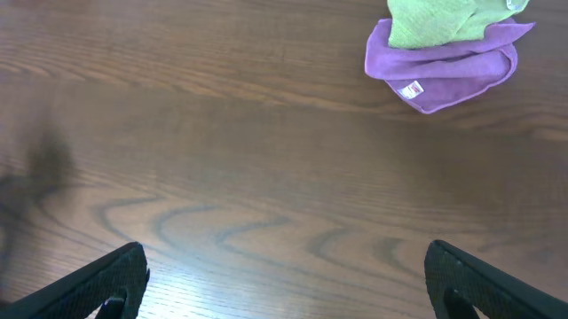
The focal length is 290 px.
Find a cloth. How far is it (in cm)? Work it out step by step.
Pixel: (437, 75)
Edges: (365, 66), (516, 65)
Apparent size = sqrt((516 - 365)**2 + (66 - 65)**2) = 151 px
Real size ~ 22.6 cm
Distance = focal length * real size / apparent size = 290 * 22.6 / 151 = 43.4 cm
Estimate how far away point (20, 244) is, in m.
0.437
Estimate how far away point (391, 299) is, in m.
0.378
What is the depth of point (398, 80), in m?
0.442
